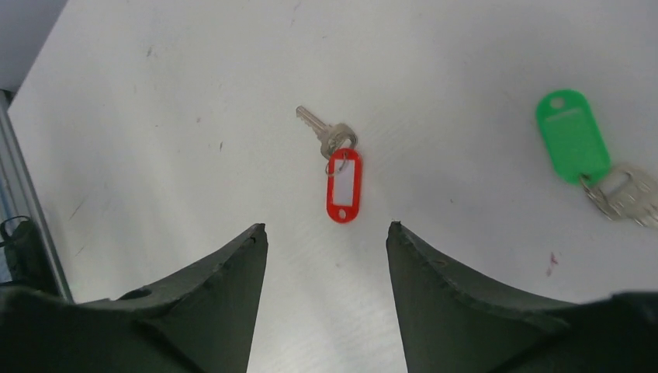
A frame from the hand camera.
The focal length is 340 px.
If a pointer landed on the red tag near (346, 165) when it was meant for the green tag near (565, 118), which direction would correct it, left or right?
right

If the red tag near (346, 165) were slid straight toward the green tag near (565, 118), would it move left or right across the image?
right

